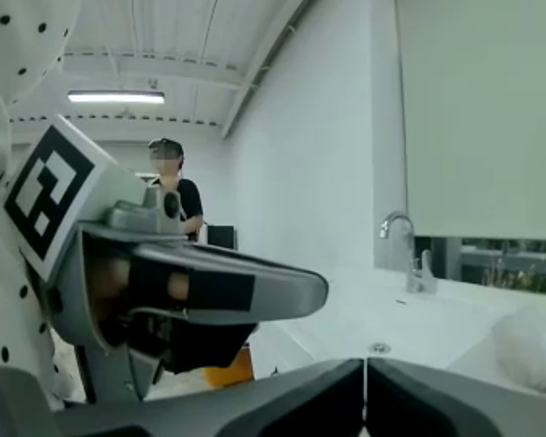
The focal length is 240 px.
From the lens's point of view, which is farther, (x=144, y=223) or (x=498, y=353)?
(x=498, y=353)

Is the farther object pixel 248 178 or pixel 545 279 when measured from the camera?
pixel 248 178

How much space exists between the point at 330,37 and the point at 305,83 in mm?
363

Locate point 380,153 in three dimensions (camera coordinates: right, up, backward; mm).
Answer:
(438, 283, -939)

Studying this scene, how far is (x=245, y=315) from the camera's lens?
125 mm

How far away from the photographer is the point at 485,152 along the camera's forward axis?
1.950ft

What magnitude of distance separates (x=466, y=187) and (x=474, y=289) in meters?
0.393

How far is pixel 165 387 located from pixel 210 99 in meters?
3.519

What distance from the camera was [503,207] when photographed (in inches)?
21.14

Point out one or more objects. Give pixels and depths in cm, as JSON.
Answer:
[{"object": "counter", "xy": [446, 320], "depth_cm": 44.1}, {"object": "tap", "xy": [416, 283], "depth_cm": 63.2}]

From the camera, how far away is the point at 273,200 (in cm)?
213.3

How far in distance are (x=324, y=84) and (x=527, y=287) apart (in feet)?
5.463

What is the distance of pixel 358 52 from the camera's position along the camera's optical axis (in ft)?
3.368

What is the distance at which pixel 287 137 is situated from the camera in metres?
1.841

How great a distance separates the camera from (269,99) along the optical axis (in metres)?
2.351

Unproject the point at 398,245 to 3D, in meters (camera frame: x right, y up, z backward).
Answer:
(0.539, -0.120, -0.955)

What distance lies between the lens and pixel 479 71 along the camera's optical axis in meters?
0.591

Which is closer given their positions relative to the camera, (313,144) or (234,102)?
(313,144)
